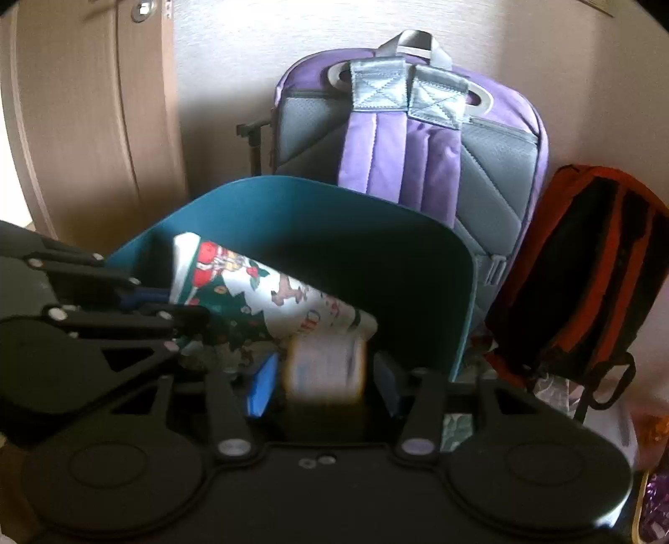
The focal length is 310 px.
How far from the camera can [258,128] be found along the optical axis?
0.459 m

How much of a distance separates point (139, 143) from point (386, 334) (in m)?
0.610

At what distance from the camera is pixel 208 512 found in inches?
1.54

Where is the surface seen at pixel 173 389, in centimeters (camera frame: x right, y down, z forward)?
(-4.3, 3.0, 7.9)

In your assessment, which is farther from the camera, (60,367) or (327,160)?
(327,160)

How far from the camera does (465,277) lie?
0.193 m

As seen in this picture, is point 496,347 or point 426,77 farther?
point 496,347

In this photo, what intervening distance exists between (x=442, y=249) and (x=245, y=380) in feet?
0.624

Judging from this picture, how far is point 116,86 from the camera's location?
0.448 meters

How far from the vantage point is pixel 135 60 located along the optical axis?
15.81 inches

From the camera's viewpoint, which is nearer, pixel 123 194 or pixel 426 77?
pixel 426 77

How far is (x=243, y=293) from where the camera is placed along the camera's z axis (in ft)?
0.609

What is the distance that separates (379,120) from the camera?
24.9cm

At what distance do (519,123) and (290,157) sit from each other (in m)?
0.239

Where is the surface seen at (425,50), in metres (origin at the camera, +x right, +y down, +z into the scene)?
(0.090, -0.207, 0.212)

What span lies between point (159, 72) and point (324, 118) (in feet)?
1.322

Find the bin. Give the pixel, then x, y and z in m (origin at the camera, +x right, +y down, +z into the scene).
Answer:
(335,218), at (0.010, -0.060, 0.284)

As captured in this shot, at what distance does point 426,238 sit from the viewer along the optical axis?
246 mm
